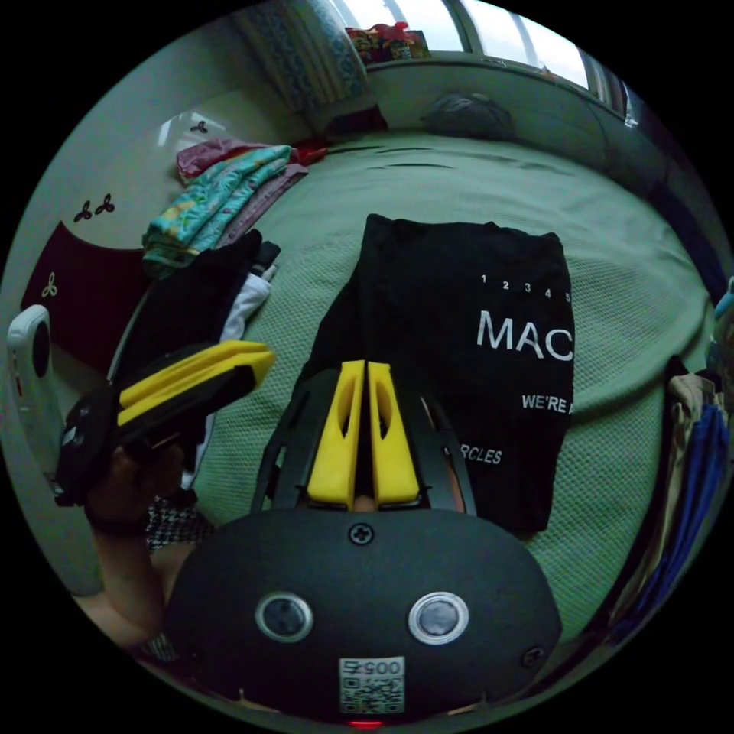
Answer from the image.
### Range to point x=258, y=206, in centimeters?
Looks like 47.8 cm.

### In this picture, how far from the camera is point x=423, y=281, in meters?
The camera is 0.213 m from point x=423, y=281.

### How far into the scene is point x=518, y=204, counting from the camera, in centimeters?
Estimated at 26.3 cm.

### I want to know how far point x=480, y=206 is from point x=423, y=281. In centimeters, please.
It comes to 24.1 cm.

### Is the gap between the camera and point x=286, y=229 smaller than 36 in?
yes

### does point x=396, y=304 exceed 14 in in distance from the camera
no

